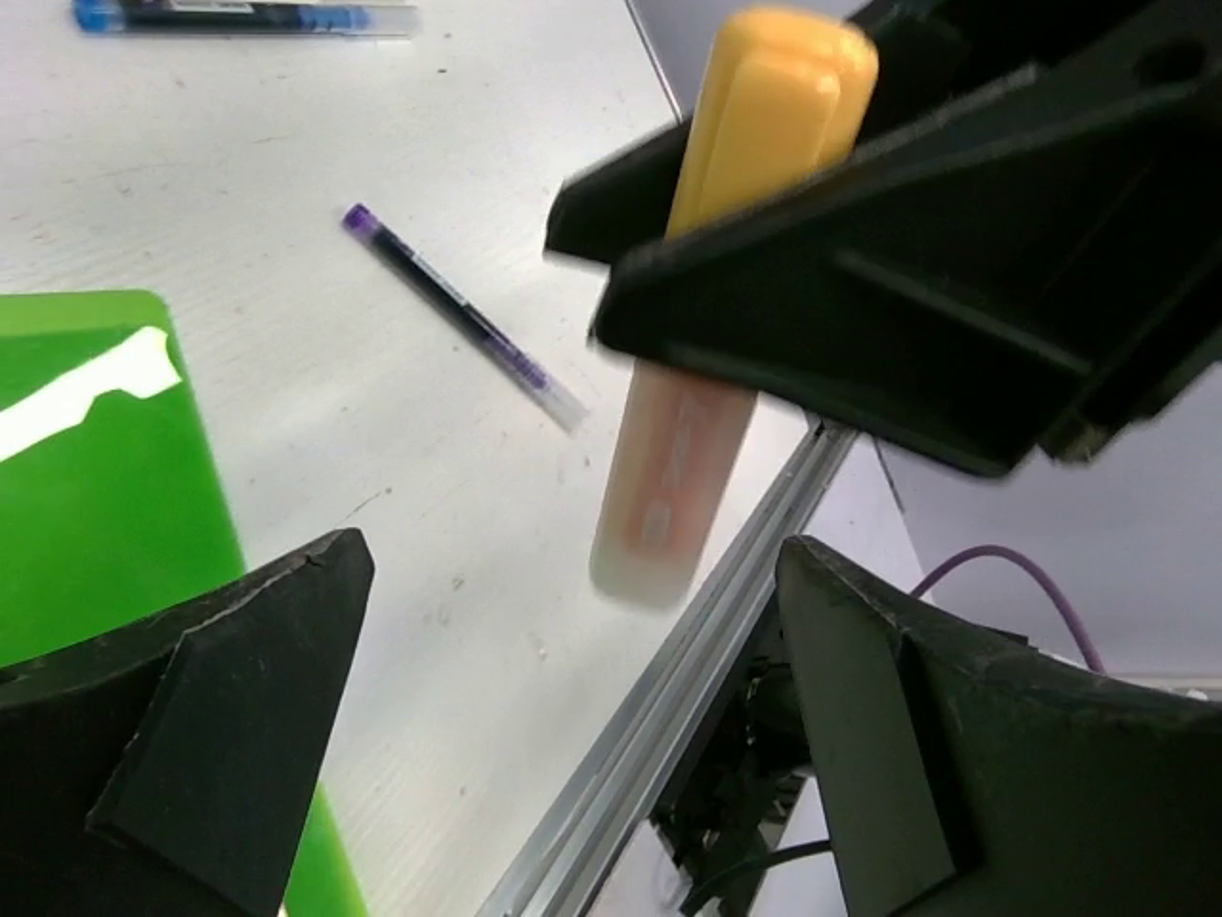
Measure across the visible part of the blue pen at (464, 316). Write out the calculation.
Real size ≈ 14.2 cm
Endpoints: (350, 211), (578, 421)
Size in pixels = √((578 − 350)² + (421 − 211)²) = 310 px
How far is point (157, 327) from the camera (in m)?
0.24
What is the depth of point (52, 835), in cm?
6.7
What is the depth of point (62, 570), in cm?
20.8
